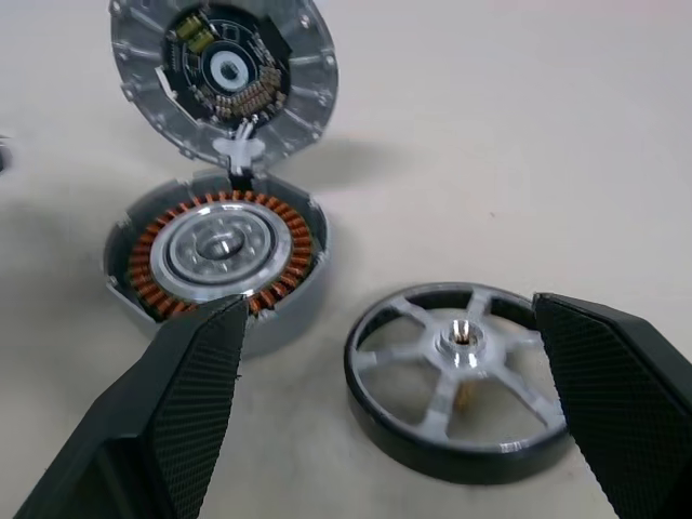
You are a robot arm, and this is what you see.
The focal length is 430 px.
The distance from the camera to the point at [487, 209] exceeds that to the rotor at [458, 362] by 92 mm.
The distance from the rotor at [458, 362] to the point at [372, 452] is 43 mm.
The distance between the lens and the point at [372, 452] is 147 mm.
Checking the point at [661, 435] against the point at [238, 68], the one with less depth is the point at [661, 435].
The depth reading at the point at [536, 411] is 128 mm.
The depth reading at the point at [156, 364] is 68 mm.
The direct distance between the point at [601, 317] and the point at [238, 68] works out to 165 mm.
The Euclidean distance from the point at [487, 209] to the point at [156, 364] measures 203 mm.
